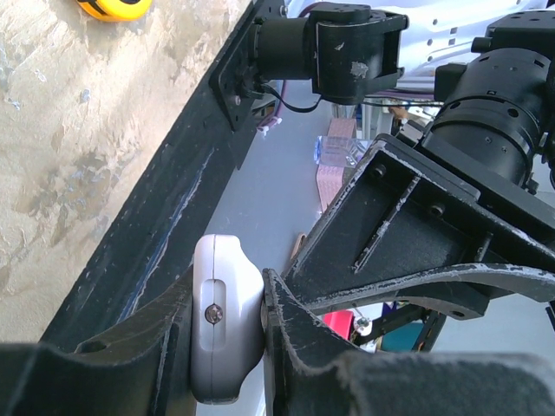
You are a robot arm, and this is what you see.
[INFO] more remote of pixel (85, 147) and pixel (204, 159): Pixel (204, 159)
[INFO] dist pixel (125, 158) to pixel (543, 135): 25.2 centimeters
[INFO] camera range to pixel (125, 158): 24.7 centimeters
